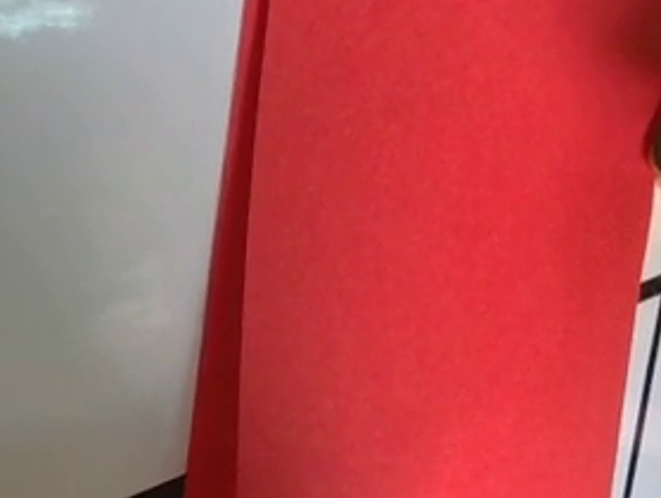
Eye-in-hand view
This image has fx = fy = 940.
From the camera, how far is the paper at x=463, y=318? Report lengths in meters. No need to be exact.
0.12 meters.
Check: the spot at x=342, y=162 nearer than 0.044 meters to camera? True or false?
False.
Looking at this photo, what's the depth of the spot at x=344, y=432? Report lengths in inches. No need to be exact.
4 inches.
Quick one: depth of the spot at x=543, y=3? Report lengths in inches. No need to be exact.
5 inches.
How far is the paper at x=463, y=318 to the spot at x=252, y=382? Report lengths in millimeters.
37 millimeters.
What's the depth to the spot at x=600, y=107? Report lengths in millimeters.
138 millimeters.
